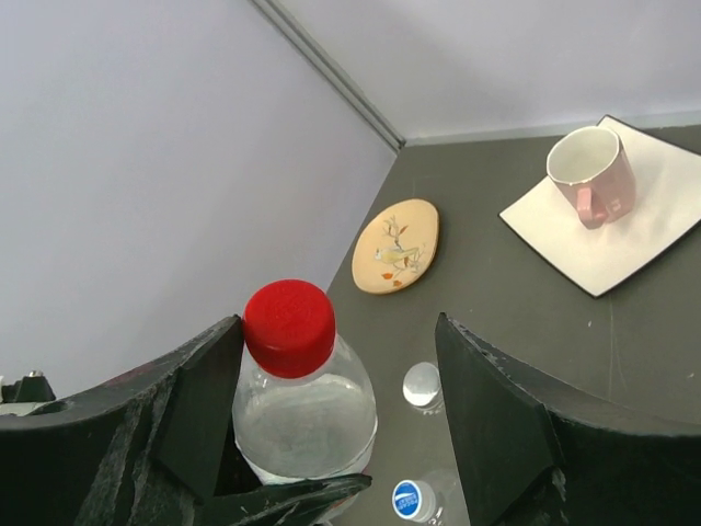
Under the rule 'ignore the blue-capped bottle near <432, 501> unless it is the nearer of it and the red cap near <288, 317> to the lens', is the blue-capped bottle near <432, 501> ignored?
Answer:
yes
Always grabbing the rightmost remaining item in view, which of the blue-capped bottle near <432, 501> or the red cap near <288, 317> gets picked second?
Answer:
the red cap
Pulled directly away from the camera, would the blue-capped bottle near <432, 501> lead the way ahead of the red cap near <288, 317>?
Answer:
yes
